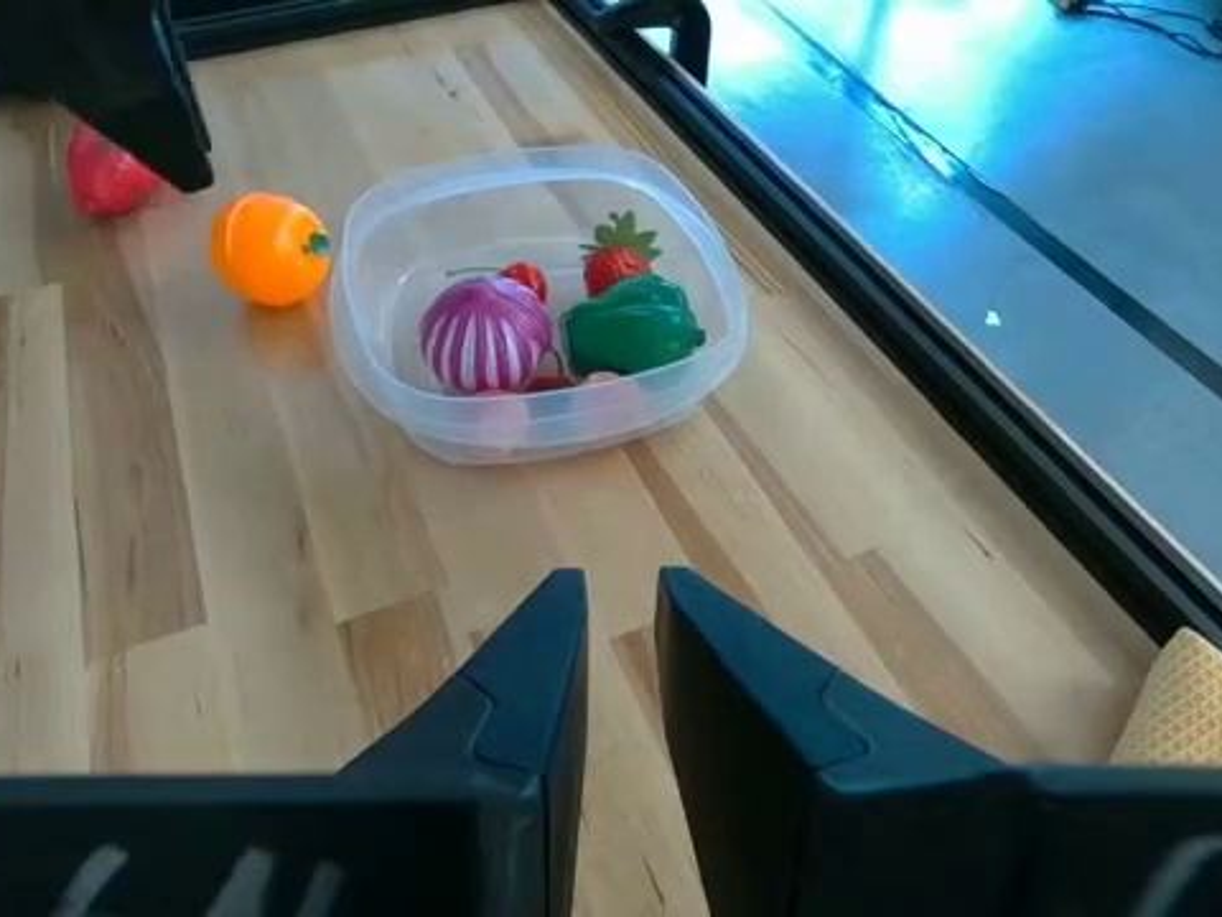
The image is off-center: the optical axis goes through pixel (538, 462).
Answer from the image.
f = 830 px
Provide the 3D position vector of the magenta onion in the camera's frame, axes x forward, y right, z up, in inches.
=> (13.7, -1.1, 2.3)
Determine the vector, in inches, from the camera's origin to the green pepper, with components along x forward, y right, z up.
=> (13.6, 1.3, 2.2)
